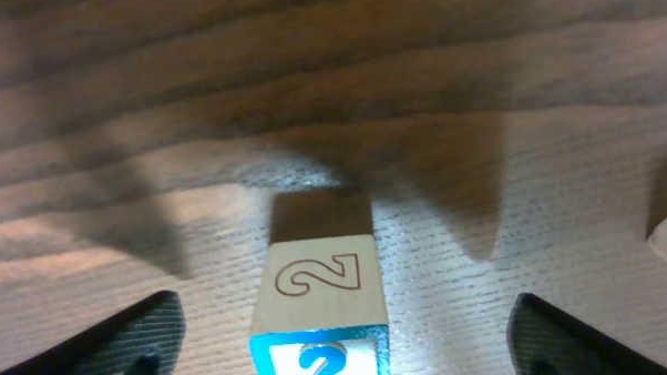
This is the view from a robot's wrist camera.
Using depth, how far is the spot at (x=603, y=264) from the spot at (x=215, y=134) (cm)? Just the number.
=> 11.6
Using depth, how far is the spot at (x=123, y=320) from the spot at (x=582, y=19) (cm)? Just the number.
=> 11.4
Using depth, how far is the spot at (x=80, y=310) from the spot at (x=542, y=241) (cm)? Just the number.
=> 14.0
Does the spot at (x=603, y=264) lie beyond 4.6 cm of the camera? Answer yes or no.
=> Yes.
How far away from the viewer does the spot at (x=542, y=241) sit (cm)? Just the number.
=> 10.0
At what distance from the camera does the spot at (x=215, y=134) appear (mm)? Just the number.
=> 85
